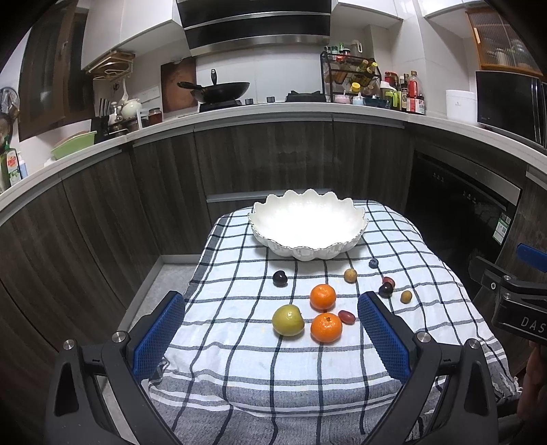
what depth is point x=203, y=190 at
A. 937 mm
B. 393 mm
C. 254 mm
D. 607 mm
A
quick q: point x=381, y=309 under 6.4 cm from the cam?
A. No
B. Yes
A
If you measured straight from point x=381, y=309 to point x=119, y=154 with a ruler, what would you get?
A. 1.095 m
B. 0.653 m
A
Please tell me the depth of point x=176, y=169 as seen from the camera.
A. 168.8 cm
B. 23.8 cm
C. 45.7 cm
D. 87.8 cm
D
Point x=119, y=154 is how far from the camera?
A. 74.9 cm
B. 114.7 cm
A
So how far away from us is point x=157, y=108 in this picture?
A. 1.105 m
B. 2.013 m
A
